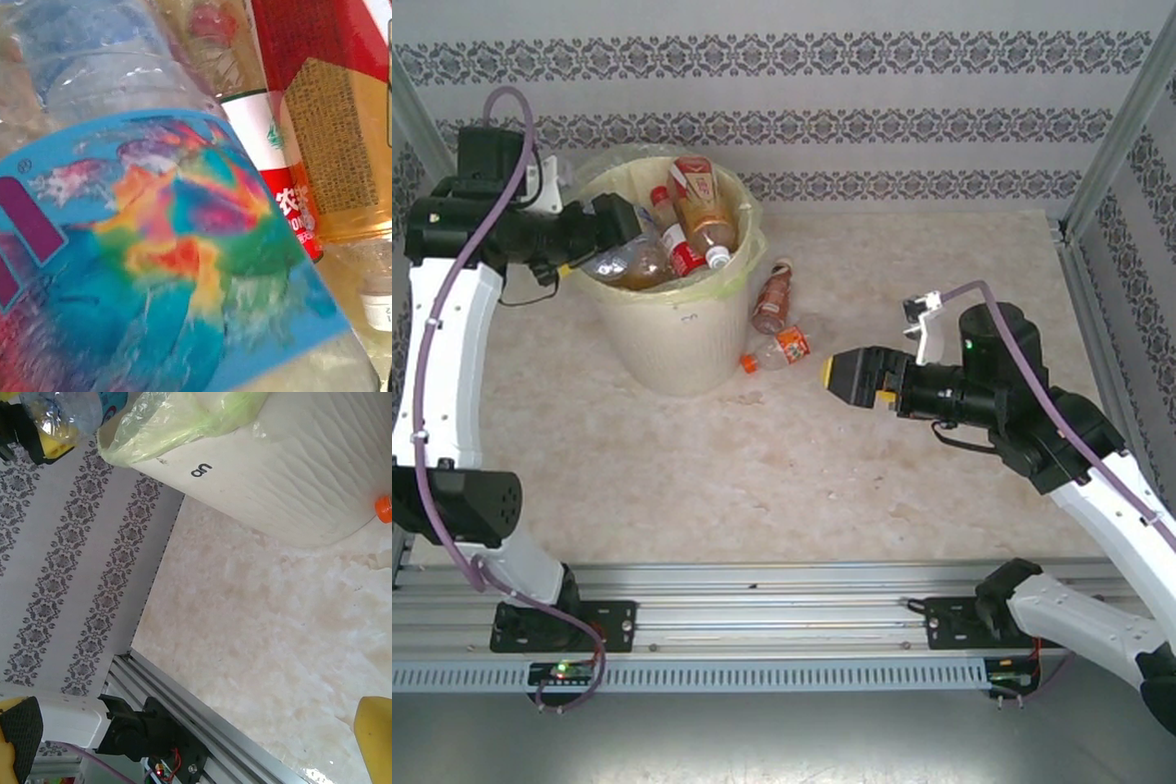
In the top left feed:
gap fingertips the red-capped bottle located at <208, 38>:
17.3 centimeters
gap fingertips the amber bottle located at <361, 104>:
12.5 centimeters
